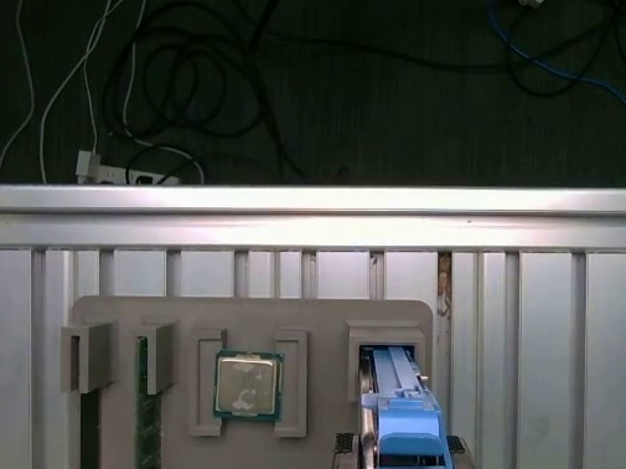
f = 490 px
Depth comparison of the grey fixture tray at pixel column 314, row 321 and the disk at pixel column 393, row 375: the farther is the grey fixture tray.
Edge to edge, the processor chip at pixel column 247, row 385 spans 1.4 inches.
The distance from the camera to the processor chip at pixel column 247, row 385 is 10.5 inches.
